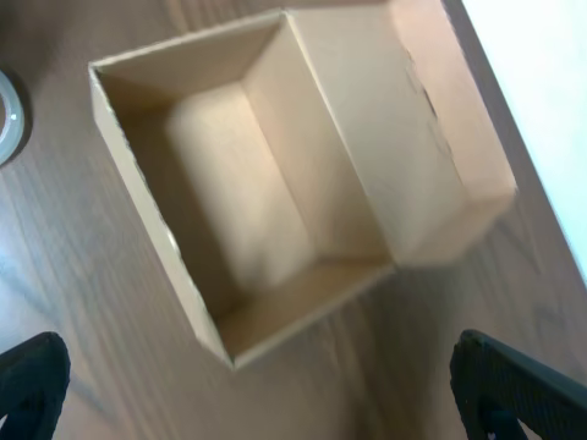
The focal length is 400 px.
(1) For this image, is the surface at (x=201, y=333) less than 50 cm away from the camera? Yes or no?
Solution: yes
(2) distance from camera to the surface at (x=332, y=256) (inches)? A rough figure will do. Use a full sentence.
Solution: The range from the camera to the surface at (x=332, y=256) is 14 in.
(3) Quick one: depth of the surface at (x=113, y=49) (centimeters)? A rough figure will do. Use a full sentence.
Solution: Along the camera's viewing axis, the surface at (x=113, y=49) is 31 cm out.
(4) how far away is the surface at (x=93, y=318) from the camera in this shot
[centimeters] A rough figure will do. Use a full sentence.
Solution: From the viewpoint of this photo, the surface at (x=93, y=318) is 29 cm away.
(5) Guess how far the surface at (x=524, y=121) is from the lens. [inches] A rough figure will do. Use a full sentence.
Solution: The distance between the lens and the surface at (x=524, y=121) is 20 in.
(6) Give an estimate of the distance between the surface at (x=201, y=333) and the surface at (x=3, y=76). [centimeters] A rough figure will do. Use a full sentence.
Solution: A straight line from the surface at (x=201, y=333) to the surface at (x=3, y=76) would be 24 cm long.
